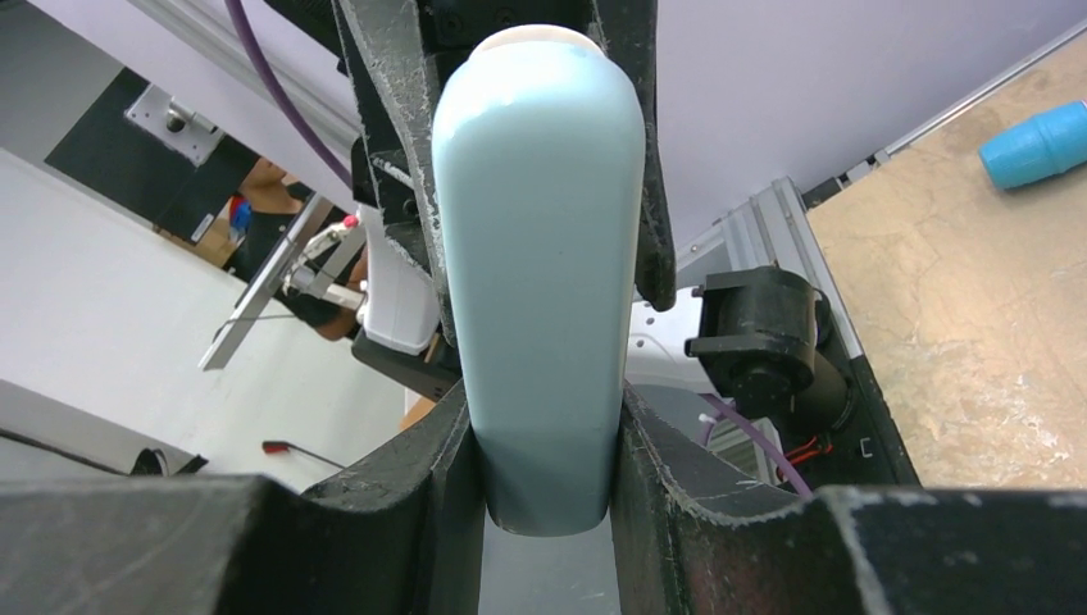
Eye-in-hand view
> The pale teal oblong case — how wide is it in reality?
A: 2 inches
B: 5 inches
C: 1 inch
C
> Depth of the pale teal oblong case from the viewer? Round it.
3 inches.
